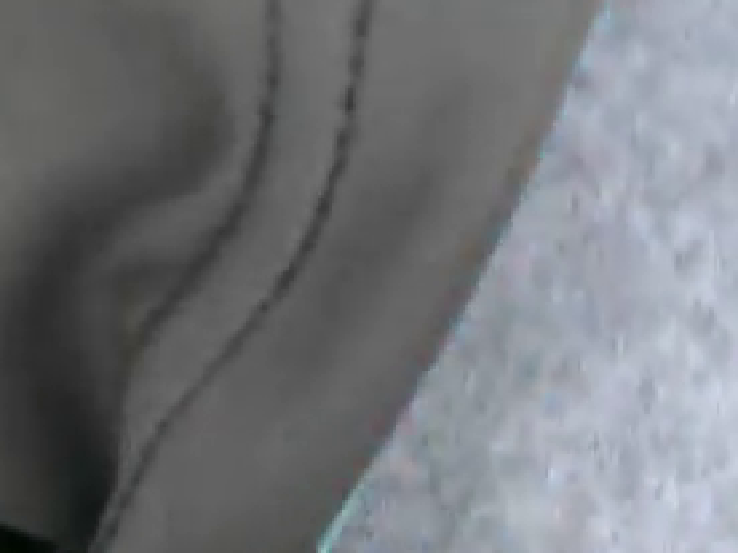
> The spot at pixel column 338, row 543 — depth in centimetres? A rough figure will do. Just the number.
18
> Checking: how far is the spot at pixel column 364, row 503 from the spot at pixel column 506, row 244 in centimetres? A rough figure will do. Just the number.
4
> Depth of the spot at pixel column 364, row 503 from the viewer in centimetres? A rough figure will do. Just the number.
18
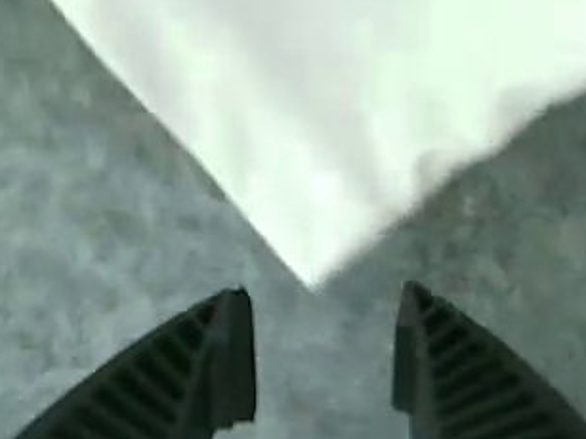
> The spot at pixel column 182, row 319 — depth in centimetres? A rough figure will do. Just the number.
12
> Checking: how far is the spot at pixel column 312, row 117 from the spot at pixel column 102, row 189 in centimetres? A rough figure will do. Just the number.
4
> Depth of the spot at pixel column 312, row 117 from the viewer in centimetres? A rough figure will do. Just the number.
14
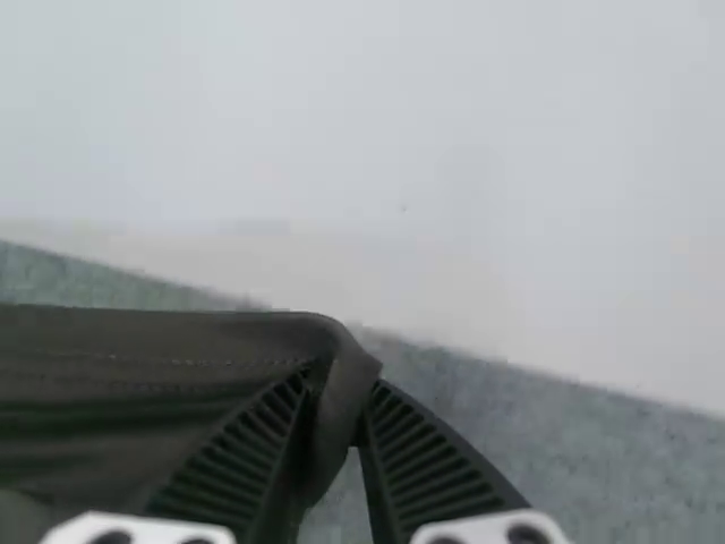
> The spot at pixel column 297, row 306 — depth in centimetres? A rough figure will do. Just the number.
36
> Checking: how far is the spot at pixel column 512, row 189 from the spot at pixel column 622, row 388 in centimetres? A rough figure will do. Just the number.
21
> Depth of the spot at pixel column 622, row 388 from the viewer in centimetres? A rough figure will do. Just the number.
40
